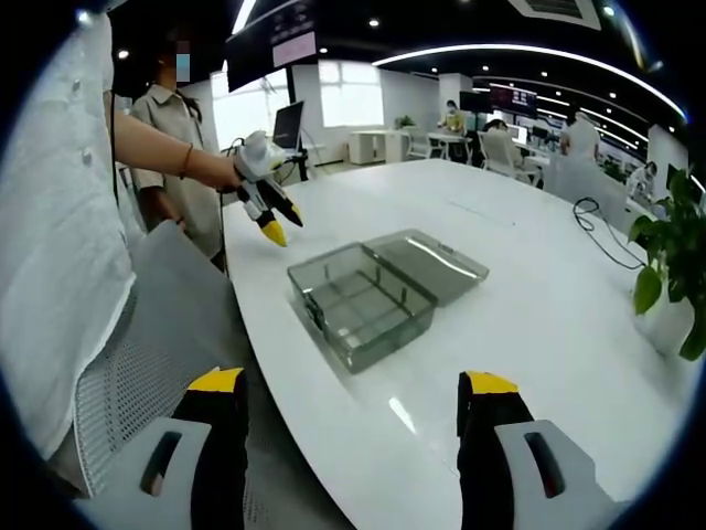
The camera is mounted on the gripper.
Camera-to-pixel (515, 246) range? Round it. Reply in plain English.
Looks like 40 cm.

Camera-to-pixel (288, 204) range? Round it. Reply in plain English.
Looks like 45 cm.

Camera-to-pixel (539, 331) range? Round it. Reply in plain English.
Looks like 23 cm.

